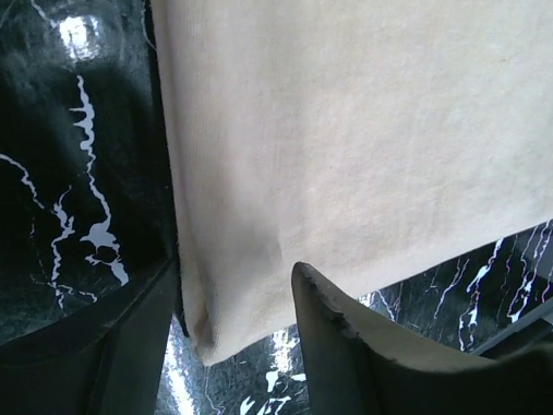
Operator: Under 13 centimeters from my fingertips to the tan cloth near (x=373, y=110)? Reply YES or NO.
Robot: YES
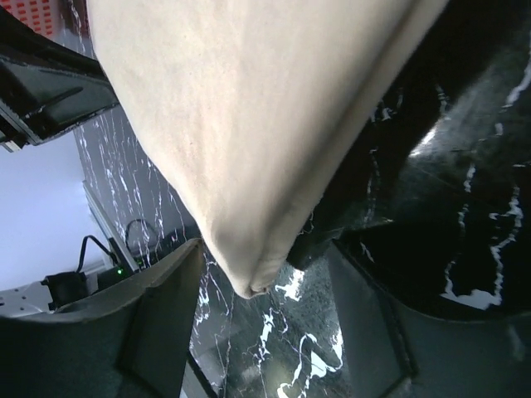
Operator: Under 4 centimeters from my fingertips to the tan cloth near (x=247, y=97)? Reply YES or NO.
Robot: NO
